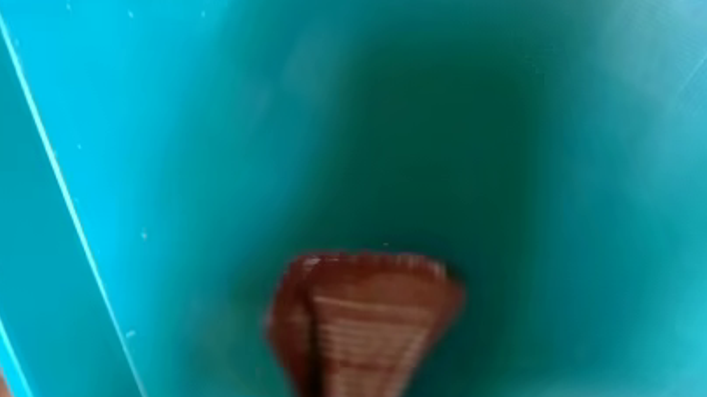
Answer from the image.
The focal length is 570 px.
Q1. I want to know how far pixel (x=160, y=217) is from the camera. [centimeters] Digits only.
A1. 10.5

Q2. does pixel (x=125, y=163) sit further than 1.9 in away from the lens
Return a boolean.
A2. true

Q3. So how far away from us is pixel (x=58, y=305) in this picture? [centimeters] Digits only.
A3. 10.8

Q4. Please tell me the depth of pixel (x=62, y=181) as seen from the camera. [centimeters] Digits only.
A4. 10.9

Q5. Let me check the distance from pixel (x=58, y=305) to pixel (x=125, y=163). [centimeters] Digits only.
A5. 3.1

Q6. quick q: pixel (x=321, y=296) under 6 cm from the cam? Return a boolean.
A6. false

